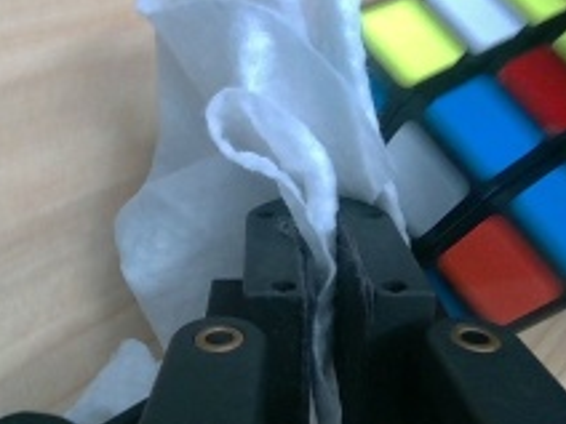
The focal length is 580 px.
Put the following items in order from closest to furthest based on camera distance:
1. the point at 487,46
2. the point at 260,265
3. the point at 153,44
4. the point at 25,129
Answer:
the point at 260,265 → the point at 487,46 → the point at 25,129 → the point at 153,44

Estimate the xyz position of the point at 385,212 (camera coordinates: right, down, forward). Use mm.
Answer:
(15, 0, 85)

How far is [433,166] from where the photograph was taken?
3.35 inches

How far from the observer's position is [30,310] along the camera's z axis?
0.362 ft

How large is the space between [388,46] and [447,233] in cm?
2.8

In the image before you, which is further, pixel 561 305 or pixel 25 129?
pixel 25 129

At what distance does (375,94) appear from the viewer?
8.5 centimetres

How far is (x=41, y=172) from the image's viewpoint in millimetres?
125

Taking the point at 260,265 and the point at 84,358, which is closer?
the point at 260,265

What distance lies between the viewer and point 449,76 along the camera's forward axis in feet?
0.30

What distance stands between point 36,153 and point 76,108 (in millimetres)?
16

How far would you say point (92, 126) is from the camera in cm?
13.5

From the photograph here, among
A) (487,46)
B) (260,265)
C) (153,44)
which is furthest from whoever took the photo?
(153,44)

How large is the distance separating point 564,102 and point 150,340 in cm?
8.7

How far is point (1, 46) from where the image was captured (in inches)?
5.46

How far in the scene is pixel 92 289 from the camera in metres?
0.12

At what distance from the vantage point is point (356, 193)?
88 millimetres

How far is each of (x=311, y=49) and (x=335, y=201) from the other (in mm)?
23

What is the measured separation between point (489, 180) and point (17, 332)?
88 mm

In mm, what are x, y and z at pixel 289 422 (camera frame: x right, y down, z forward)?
(1, 25, 69)

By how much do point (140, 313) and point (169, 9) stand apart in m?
0.06

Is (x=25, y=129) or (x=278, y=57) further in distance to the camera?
(x=25, y=129)

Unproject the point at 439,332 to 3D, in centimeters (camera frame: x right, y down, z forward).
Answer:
(1.7, 1.3, 6.3)
